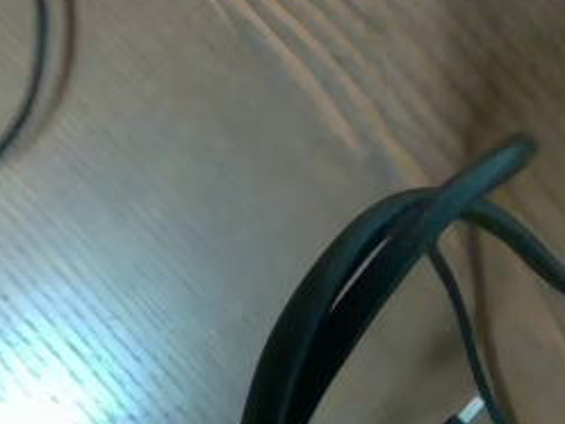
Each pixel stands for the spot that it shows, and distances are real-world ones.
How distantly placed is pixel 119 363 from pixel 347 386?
0.322ft

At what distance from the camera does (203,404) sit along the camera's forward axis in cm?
31.5

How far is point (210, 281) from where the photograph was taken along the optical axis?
0.315 metres

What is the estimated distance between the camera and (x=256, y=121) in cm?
31.6

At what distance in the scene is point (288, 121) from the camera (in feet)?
1.037

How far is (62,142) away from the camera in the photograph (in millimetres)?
313

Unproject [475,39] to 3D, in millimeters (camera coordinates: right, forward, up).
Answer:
(81, 318, 72)

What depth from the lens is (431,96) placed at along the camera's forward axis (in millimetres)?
318

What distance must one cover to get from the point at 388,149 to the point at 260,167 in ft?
0.179

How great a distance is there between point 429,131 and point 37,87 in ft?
0.550

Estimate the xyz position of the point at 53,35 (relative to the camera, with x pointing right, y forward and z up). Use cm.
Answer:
(-9.8, 31.3, 7.5)

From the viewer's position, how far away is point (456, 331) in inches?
12.51

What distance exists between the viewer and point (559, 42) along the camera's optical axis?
31.9 cm

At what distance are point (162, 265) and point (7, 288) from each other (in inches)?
2.67

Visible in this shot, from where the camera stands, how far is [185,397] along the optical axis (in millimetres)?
315

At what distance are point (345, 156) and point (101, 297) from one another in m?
0.120

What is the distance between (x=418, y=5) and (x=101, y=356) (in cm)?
20.1

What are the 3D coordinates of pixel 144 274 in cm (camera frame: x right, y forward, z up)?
(-5.9, 31.4, -2.7)
